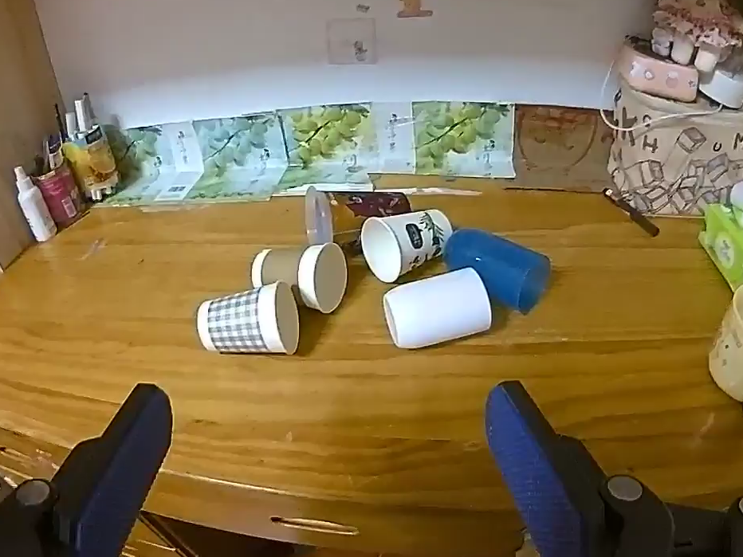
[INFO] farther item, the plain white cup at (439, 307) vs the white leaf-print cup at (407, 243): white leaf-print cup
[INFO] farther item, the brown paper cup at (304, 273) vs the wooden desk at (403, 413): brown paper cup
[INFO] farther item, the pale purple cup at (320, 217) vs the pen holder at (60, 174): pen holder
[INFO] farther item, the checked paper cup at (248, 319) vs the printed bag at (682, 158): printed bag
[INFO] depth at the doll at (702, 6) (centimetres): 41.8
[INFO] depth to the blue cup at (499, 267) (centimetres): 44.8
